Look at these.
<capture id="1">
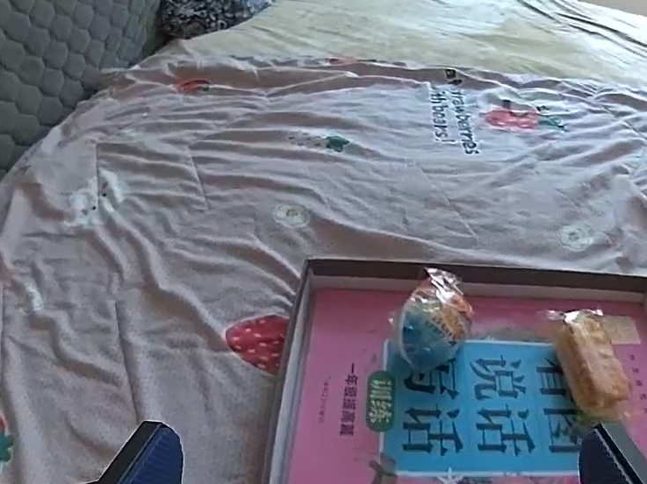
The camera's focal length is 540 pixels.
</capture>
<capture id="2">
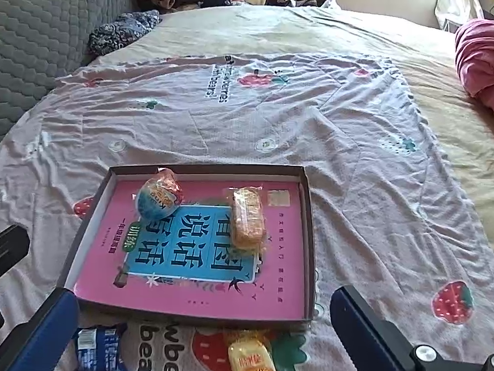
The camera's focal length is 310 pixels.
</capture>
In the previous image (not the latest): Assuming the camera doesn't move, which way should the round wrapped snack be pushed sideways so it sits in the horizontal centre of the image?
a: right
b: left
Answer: b
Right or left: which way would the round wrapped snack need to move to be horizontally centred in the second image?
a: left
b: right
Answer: b
